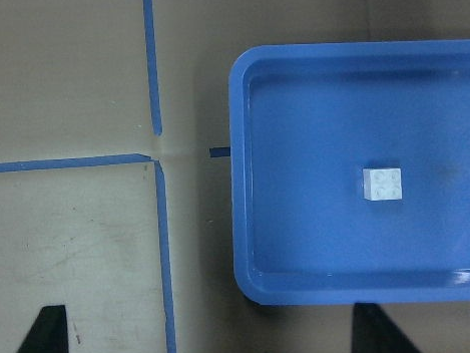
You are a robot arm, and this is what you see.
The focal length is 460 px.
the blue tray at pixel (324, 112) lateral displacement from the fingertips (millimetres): 145 to the right
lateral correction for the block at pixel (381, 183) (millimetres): 198 to the right
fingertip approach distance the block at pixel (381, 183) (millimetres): 323
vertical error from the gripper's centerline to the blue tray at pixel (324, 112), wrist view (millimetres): 50 up
